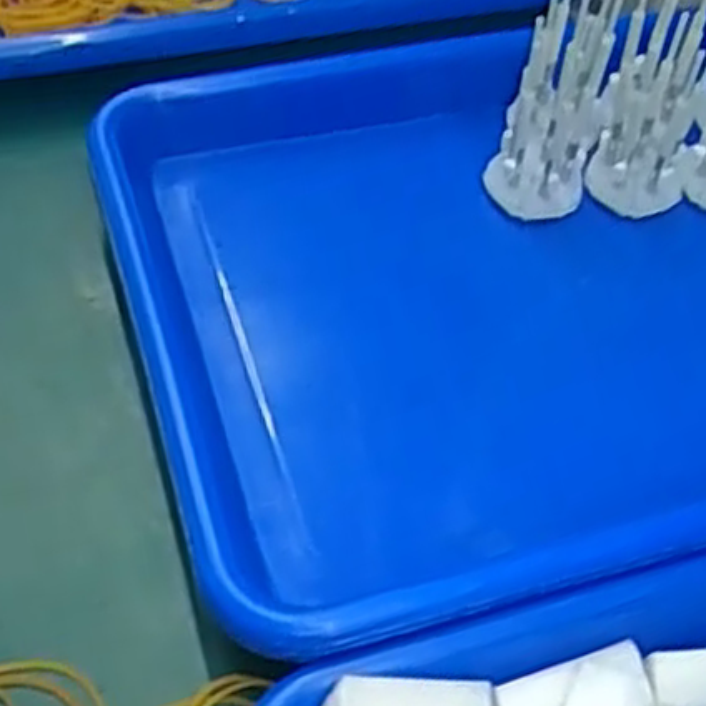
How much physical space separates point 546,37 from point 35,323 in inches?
8.80

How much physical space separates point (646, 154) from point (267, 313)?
0.551 feet

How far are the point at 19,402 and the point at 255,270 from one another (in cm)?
9.9

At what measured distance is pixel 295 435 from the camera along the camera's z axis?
381 mm

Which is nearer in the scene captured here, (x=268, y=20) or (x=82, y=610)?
(x=82, y=610)

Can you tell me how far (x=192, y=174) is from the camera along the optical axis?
464 millimetres

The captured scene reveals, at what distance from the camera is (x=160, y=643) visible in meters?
0.341

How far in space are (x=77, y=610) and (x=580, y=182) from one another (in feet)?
0.823

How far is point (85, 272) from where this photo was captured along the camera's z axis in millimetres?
438

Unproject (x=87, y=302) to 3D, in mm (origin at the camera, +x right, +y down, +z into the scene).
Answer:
(-98, -19, 429)

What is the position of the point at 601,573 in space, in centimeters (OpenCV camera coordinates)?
(7.2, 6.4, 32.5)

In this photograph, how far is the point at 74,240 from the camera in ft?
1.479

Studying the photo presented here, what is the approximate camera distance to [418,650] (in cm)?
31.0

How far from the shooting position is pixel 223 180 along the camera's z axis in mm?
463

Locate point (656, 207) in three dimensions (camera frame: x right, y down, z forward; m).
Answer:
(0.123, -0.059, 0.456)

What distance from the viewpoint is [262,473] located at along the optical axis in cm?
36.4

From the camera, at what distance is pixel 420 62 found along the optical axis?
0.480m

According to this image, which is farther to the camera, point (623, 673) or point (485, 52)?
point (485, 52)

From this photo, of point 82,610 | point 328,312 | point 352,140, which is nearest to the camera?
point 82,610

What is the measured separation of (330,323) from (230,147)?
0.093 meters

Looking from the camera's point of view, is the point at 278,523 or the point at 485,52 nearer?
the point at 278,523

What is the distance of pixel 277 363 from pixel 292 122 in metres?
0.121

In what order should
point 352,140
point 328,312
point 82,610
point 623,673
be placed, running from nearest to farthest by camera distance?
point 623,673, point 82,610, point 328,312, point 352,140
